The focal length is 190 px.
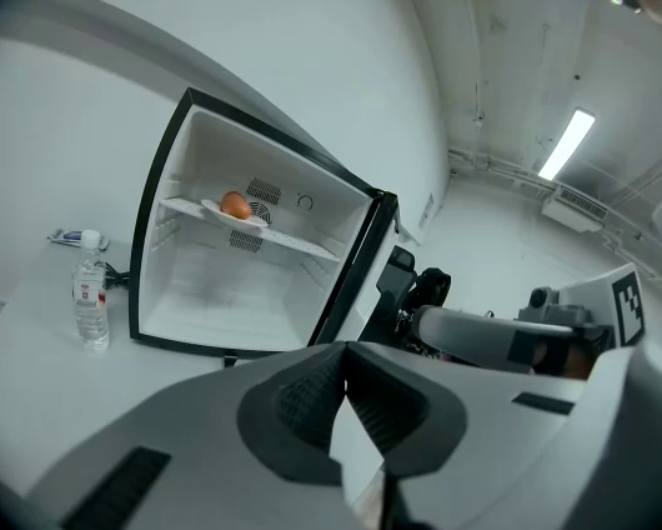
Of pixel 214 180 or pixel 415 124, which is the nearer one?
pixel 214 180

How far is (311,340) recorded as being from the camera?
0.470 meters

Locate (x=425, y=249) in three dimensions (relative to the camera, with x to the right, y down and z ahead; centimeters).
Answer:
(174.4, -27.2, 324.1)

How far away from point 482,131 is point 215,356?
125.64 inches

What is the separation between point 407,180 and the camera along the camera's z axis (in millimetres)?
1731

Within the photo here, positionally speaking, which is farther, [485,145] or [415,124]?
[485,145]

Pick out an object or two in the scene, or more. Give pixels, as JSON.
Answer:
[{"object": "plate", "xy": [234, 220]}]

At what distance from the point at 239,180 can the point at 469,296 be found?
3.525 m

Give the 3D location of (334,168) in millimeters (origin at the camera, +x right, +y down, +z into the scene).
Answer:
(5, -185, 332)

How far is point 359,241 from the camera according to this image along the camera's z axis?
1.350 ft

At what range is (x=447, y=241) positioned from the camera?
2.994 metres

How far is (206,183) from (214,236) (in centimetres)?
14.3

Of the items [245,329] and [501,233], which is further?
[501,233]

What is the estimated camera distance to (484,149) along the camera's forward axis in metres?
1.944

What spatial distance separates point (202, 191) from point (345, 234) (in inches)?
14.95

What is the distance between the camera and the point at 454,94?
1350mm

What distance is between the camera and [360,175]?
118.5cm

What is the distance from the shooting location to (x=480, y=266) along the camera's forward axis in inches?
104.30
